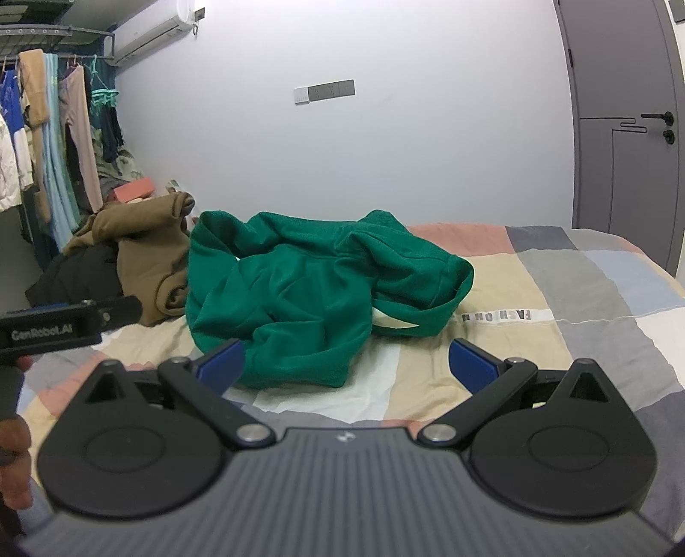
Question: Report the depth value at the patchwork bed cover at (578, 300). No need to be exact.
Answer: 17 inches

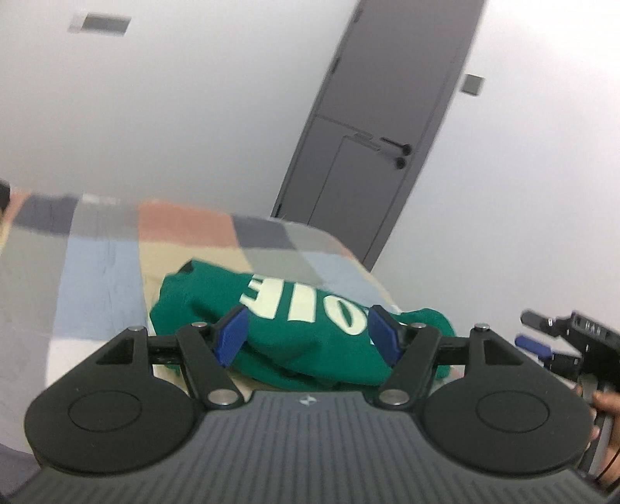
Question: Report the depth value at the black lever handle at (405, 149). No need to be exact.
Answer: 51 inches

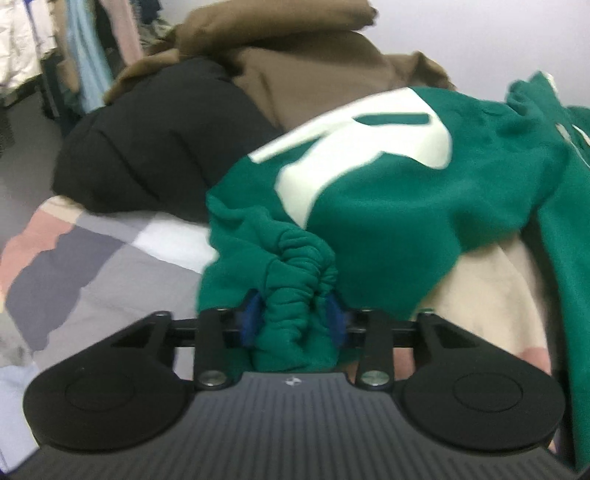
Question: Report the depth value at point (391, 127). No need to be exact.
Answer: 9 inches

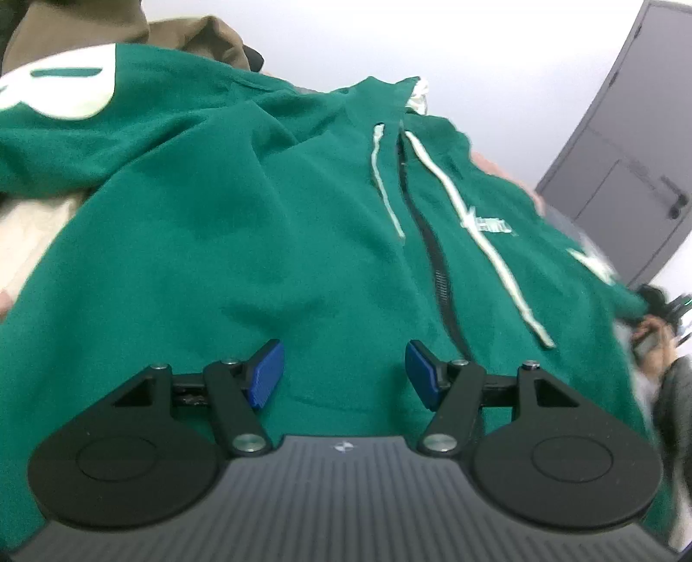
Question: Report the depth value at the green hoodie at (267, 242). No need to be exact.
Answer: 8 inches

